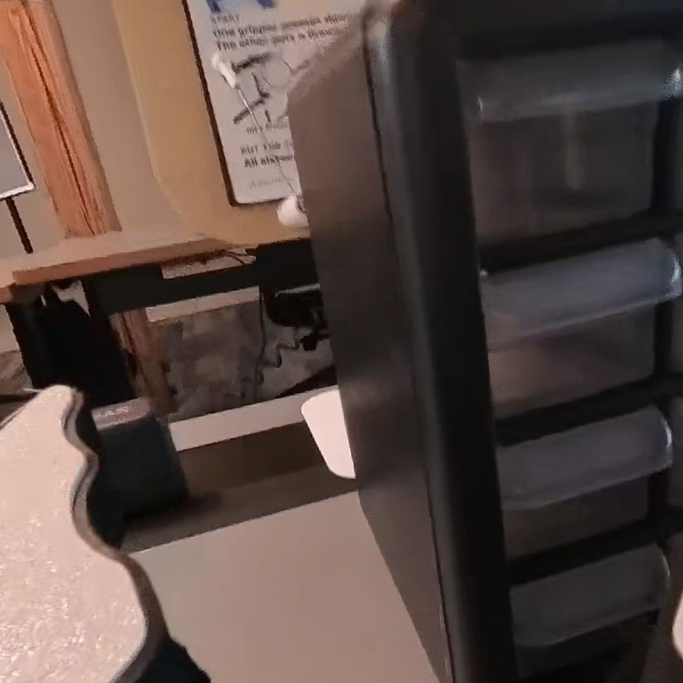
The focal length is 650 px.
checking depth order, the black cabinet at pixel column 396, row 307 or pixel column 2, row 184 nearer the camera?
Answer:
black cabinet at pixel column 396, row 307
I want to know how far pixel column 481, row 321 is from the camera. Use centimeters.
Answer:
14.6
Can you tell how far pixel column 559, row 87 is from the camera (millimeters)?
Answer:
138
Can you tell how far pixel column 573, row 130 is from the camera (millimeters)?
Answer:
151
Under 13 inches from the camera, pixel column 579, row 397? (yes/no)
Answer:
yes
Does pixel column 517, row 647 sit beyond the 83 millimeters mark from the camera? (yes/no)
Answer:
yes
